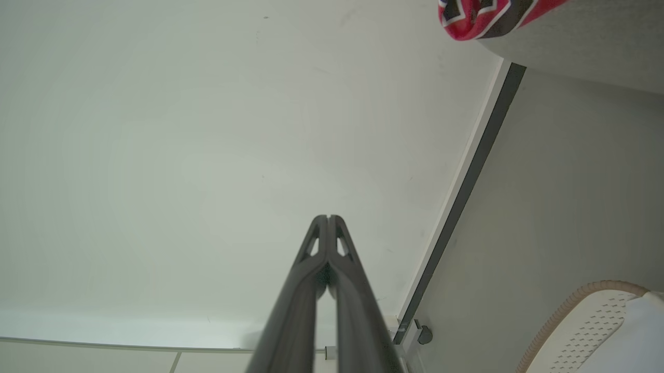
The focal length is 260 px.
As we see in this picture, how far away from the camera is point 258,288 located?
3.055 feet

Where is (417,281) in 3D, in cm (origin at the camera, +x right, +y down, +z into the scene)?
(32.2, 27.7, 93.4)

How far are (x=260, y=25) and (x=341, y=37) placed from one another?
163mm

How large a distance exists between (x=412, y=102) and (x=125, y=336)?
137.6 centimetres

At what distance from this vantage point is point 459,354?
29.85 inches

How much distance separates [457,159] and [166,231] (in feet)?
2.850

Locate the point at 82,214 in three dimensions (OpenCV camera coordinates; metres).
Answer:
(-0.716, 0.023, 0.709)

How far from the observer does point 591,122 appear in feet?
1.402

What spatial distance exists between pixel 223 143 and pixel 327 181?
28.1 centimetres

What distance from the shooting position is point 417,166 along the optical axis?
0.689 metres

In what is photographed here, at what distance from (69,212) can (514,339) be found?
1.217 meters

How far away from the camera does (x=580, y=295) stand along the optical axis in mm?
307

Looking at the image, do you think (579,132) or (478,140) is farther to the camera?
(478,140)

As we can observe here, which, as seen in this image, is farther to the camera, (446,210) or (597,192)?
(446,210)

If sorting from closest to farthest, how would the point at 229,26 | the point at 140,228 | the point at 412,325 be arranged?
the point at 229,26 < the point at 140,228 < the point at 412,325

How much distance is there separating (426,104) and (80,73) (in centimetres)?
76.9

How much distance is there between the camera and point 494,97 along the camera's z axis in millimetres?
586

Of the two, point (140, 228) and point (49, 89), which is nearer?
point (49, 89)

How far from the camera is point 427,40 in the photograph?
52.5cm

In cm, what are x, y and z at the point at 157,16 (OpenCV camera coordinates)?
(-33.6, -36.9, 47.5)

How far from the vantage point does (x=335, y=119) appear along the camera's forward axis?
60.8cm

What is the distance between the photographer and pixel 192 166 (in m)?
0.655

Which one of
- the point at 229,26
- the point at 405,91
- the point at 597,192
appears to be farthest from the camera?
the point at 405,91
